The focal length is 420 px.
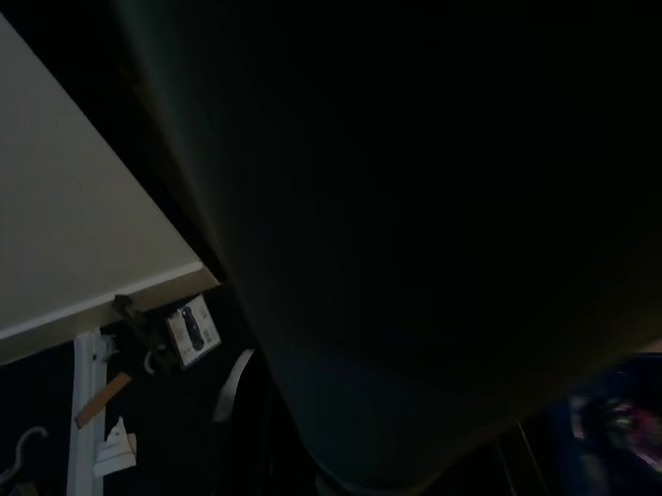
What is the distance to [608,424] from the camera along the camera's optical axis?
0.588 meters

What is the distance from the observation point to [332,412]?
0.206ft

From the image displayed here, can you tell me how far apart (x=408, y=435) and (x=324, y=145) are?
44 millimetres

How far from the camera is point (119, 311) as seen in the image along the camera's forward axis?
0.797 metres

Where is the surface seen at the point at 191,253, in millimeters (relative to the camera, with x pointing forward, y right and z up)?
(801, -276, -11)

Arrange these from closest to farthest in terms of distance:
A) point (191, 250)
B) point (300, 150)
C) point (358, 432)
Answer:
point (300, 150)
point (358, 432)
point (191, 250)

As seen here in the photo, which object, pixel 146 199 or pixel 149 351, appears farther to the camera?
pixel 149 351

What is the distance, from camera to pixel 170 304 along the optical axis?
2.836ft

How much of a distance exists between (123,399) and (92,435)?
0.253ft

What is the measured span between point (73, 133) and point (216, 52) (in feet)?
2.106

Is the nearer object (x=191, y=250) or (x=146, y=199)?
(x=146, y=199)

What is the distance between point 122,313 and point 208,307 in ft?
0.524

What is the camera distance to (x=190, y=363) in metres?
0.795

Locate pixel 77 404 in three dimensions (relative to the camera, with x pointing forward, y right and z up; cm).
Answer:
(79.1, -49.6, -30.1)

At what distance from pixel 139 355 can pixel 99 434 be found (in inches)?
5.90

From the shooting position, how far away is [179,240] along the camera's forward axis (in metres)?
0.770

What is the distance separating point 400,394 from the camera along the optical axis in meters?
0.056

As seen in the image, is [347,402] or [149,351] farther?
[149,351]

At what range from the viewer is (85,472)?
2.367ft

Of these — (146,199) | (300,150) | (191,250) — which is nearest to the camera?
(300,150)

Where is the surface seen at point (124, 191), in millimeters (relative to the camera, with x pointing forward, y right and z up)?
(659, -335, 90)

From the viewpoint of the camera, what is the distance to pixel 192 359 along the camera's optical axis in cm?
79.7

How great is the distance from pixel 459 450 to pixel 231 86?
0.061 m
